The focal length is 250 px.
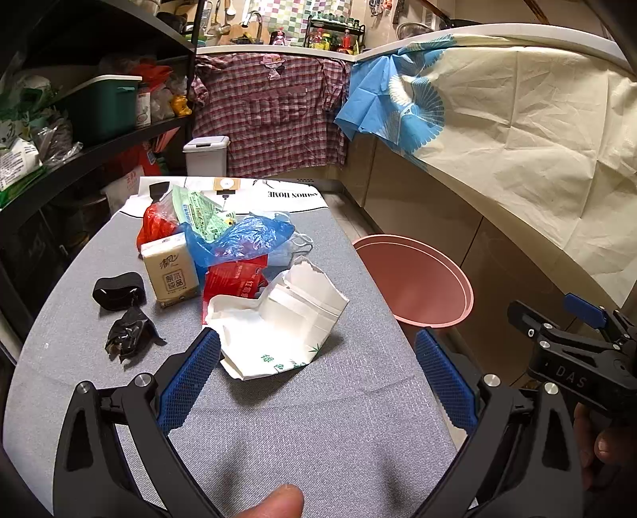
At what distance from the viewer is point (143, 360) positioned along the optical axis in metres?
0.176

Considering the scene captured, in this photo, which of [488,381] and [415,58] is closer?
[488,381]

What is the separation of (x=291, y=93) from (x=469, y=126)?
0.929 m

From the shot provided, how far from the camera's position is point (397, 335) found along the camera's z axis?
237 mm

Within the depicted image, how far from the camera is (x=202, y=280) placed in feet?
0.838

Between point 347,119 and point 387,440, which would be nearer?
point 387,440

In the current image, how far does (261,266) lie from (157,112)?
0.927 m

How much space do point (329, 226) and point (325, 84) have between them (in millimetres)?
987

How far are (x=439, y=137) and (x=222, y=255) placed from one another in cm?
54.6

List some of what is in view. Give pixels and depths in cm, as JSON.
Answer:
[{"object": "torn white paper bag", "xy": [278, 323], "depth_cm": 23.4}, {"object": "grey worktop", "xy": [318, 418], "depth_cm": 16.7}, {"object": "pink plastic bin", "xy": [414, 279], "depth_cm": 52.6}]

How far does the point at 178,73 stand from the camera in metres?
0.767

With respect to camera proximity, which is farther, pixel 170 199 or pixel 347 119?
pixel 347 119

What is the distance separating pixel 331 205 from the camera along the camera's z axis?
1.296m

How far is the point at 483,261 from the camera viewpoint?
1.478 feet

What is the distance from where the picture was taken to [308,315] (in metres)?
0.220

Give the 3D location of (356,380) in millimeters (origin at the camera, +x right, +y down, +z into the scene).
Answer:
(34, 108, 198)

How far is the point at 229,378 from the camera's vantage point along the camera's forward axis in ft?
0.605

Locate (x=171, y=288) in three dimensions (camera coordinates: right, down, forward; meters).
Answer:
(-0.157, 0.031, 0.226)
